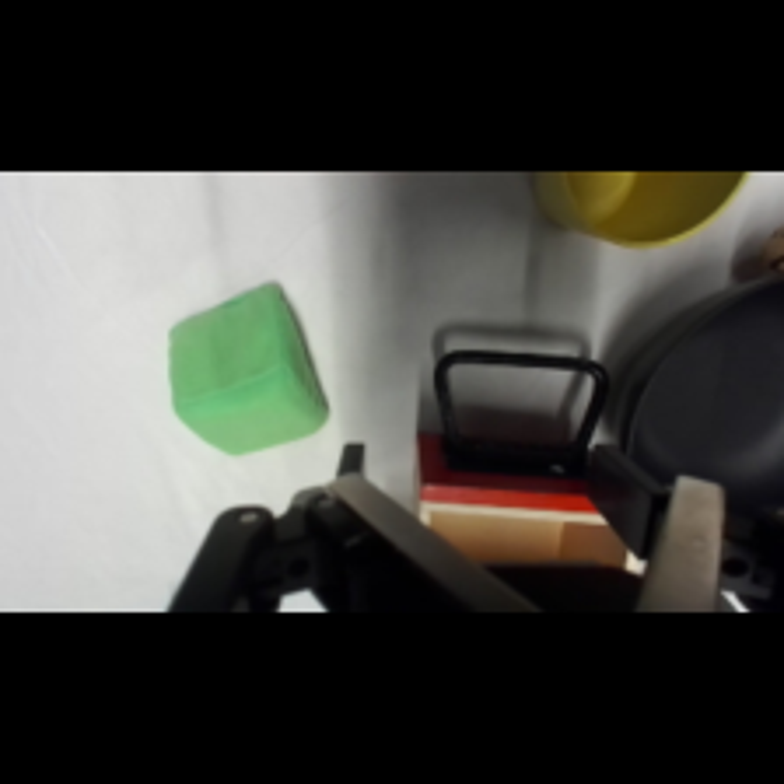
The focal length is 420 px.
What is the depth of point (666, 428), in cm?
29.4
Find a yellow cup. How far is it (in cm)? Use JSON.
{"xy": [638, 197], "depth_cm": 24.1}
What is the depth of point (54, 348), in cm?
29.0
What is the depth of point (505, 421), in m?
0.30
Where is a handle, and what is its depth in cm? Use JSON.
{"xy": [519, 407], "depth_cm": 29.4}
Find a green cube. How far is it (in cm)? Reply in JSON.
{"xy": [250, 372], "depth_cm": 24.8}
